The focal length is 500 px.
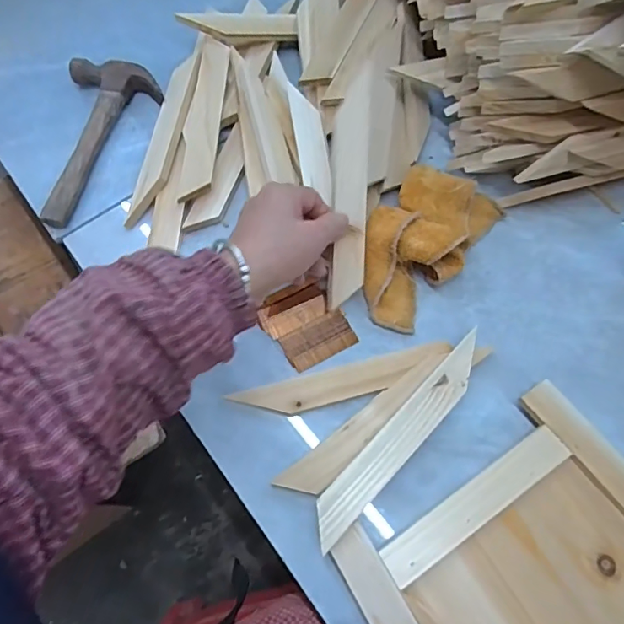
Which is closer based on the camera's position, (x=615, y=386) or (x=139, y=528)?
(x=615, y=386)

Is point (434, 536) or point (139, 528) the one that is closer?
point (434, 536)

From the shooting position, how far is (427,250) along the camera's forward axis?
406 millimetres

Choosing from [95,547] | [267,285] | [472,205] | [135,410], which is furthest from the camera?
[95,547]

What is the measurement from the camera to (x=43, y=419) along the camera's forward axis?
0.242m

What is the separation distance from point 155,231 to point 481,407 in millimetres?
317

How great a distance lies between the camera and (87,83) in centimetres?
51.9

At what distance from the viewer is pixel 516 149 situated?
43.0 centimetres

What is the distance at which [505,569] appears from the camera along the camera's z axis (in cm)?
34.3

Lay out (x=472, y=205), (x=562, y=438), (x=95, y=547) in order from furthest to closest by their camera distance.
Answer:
(x=95, y=547) → (x=472, y=205) → (x=562, y=438)

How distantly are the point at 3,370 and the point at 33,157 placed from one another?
0.332 metres

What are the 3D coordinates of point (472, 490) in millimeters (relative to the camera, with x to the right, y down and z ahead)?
(115, 128, 357)

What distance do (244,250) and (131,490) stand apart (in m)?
0.868

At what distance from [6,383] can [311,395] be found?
21.3cm

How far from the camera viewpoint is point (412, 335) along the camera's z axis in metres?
0.418

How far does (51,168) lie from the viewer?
484 mm

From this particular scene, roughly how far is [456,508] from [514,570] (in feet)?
0.181

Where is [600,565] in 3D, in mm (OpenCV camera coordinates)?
(199, 175, 344)

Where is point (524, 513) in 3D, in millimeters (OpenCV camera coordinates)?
(152, 143, 354)

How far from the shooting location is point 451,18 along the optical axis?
1.430 feet

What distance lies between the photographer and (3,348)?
0.833 feet

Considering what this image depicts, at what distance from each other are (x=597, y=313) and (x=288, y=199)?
11.13 inches

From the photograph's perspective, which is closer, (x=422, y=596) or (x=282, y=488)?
(x=422, y=596)
